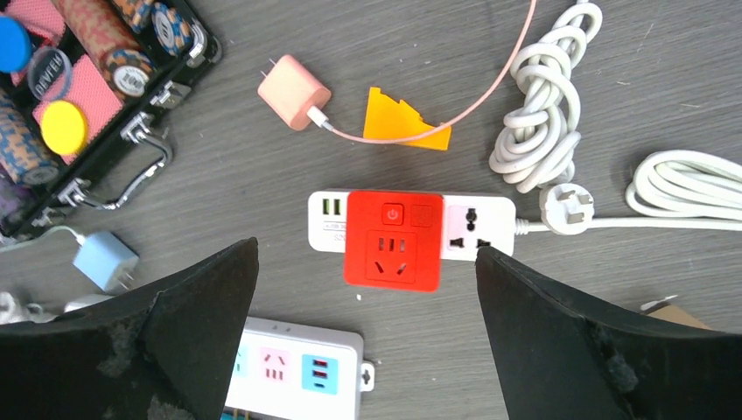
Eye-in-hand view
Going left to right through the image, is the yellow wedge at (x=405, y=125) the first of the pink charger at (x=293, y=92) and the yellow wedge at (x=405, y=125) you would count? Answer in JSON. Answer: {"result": "no"}
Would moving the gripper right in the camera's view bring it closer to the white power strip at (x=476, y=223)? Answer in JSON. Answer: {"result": "yes"}
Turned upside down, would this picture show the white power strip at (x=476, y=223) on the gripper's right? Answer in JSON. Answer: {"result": "no"}
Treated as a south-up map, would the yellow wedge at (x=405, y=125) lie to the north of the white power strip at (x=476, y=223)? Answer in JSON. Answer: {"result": "no"}
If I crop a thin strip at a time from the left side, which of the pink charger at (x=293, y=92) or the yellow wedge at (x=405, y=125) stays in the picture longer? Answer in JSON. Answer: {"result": "the yellow wedge"}
